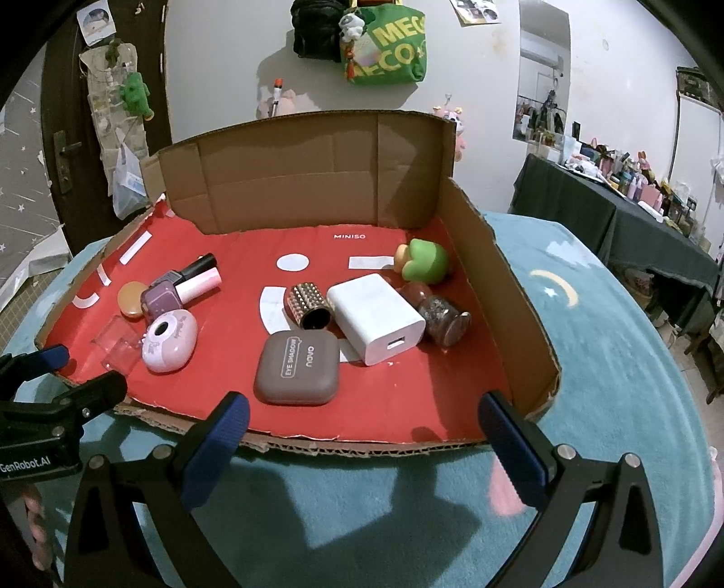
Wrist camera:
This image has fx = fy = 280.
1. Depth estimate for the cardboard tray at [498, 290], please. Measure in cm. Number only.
14.7
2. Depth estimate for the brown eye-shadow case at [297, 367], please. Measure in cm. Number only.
15.2
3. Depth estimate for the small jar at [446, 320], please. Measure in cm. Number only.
17.3
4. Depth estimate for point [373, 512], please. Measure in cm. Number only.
11.2
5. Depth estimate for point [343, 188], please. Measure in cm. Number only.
28.7
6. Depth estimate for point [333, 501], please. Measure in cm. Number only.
11.6
